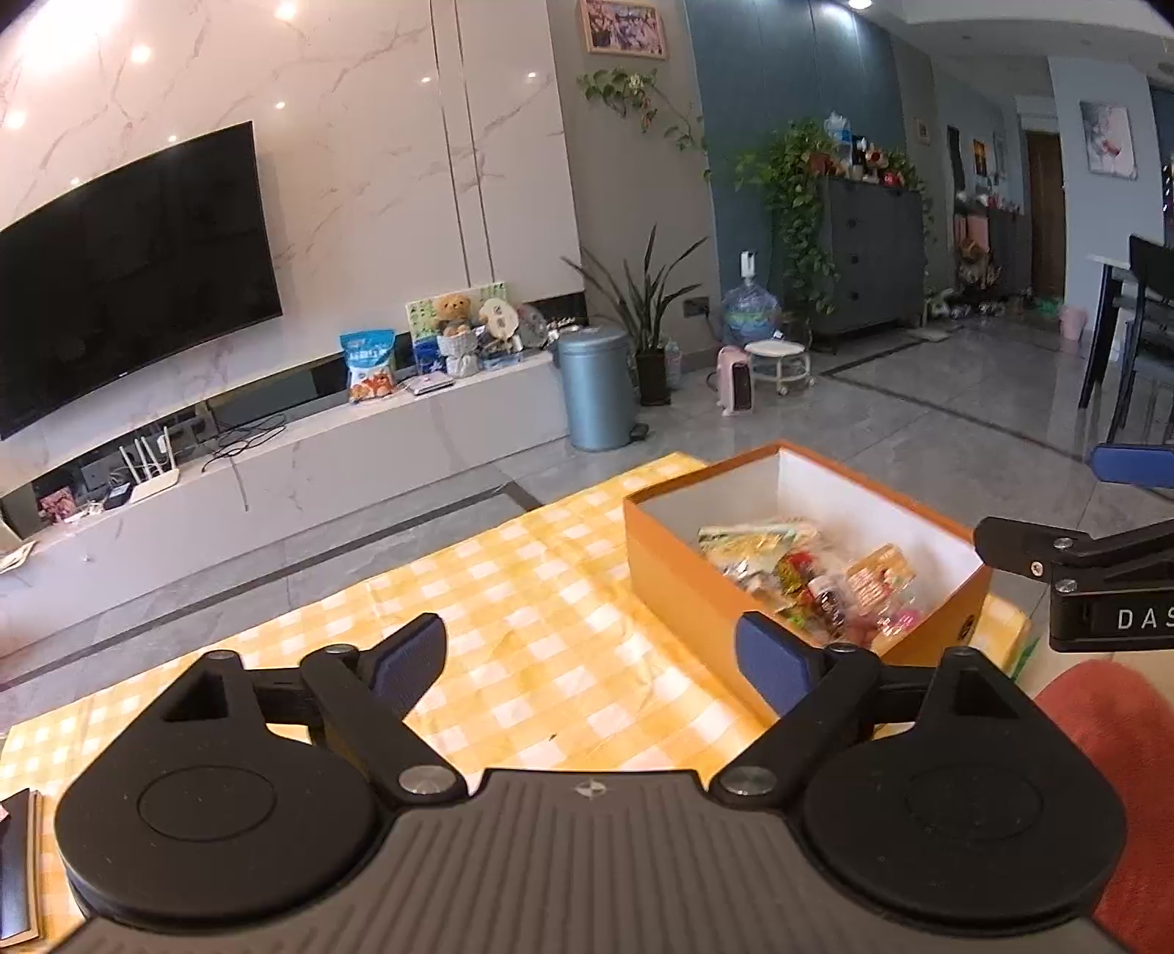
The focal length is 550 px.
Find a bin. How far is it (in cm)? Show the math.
Pixel: (588, 356)
Edge pixels: (590, 327), (602, 450)
Size in the image = sqrt((602 - 590)^2 + (450 - 327)^2) = 124 px
True size: about 42.6 cm
Depth = focal length * true size / size in the image = 550 * 42.6 / 124 = 189.0 cm
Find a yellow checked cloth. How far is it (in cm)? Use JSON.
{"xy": [560, 674], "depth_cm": 48.5}
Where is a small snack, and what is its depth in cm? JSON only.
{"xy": [368, 352], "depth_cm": 175.7}
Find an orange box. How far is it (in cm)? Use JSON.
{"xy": [772, 481], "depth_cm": 61.5}
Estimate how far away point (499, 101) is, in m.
1.658
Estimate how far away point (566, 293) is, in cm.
212.9
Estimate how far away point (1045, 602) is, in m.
0.903
